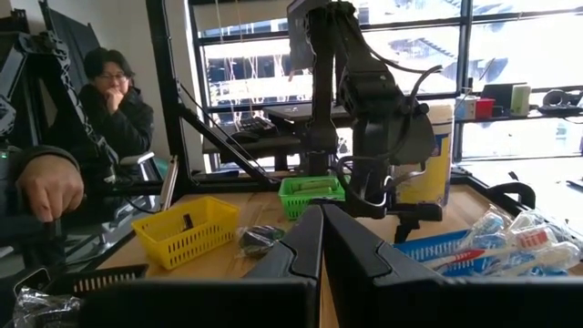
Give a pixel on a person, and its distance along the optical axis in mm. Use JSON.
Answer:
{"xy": [110, 100], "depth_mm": 1454}

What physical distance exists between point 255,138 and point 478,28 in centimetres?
333.0

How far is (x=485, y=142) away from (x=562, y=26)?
1417mm

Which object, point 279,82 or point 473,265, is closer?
point 473,265

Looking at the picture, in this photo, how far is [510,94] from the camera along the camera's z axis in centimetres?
213.8

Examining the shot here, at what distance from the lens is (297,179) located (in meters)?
0.664

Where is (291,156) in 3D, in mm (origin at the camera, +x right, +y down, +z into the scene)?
(-20, -27, 1102)

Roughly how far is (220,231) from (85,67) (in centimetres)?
152.9

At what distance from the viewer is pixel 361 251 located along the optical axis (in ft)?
0.224

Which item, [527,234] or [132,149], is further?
[132,149]

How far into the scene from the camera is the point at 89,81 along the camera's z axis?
1489mm

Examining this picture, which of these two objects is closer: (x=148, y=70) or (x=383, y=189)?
(x=383, y=189)

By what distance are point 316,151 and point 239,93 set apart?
2.940m

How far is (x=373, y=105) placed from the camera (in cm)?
37.0

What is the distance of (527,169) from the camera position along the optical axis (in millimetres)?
3127

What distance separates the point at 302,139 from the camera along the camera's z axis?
0.731 metres

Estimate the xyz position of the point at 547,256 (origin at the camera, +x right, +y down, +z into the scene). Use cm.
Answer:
(26.3, 9.8, 30.7)

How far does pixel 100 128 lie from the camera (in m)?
1.456
